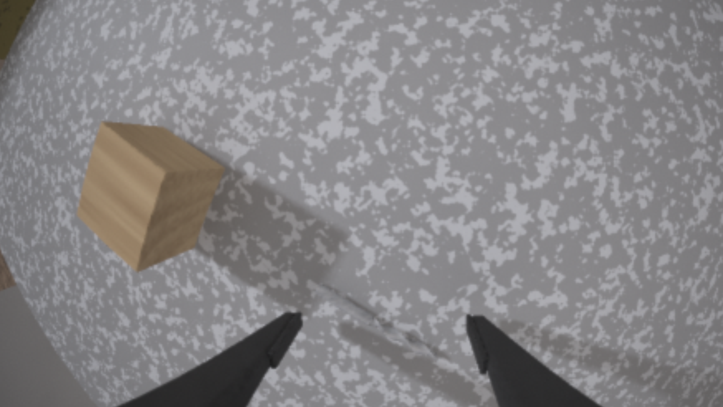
### In terms of depth, which comes first from the camera: point column 687, row 88 or point column 67, row 354?
Point column 687, row 88.

### Distance of point column 611, row 187 relative to the block seen at column 146, row 192?
About 0.178m.

### For point column 101, row 348 and point column 538, row 55, which is farther from the camera?
Point column 101, row 348.

### As seen in the photo, which lies farther from the camera: point column 384, row 298 or the block seen at column 146, row 192?
Point column 384, row 298.

